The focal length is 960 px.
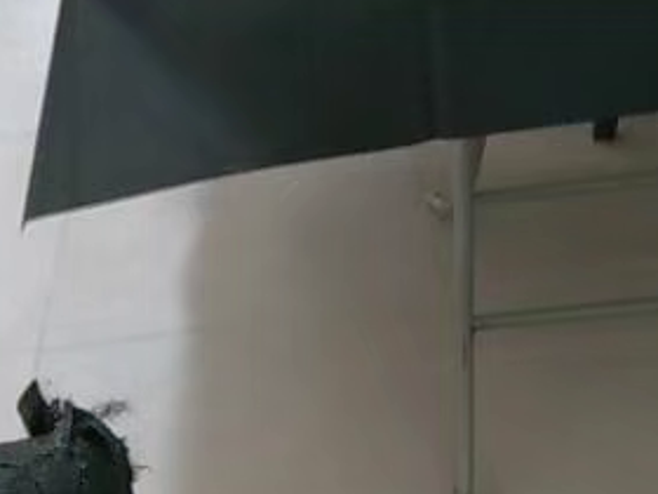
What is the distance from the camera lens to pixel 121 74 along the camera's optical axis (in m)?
0.489

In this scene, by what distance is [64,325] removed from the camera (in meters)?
1.318

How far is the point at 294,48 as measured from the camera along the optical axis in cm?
48.6

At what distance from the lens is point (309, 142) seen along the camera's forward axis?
0.509 m

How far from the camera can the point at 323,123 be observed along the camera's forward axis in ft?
1.655

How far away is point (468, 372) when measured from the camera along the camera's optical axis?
1.046 metres

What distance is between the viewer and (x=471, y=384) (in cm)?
101.3

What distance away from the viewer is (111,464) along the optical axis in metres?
0.098

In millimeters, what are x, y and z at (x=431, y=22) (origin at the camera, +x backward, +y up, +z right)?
(-480, 109, 50)

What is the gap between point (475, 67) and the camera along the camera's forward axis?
0.491 m
